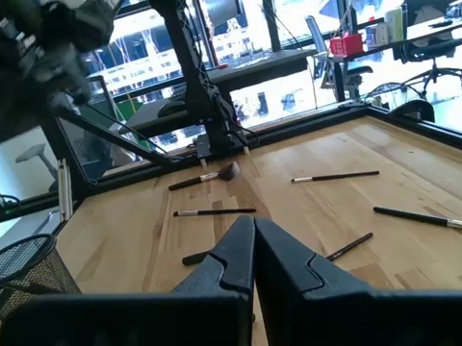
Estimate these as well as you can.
the silver metal ferrule @ (455, 224) left or right of hand ... right
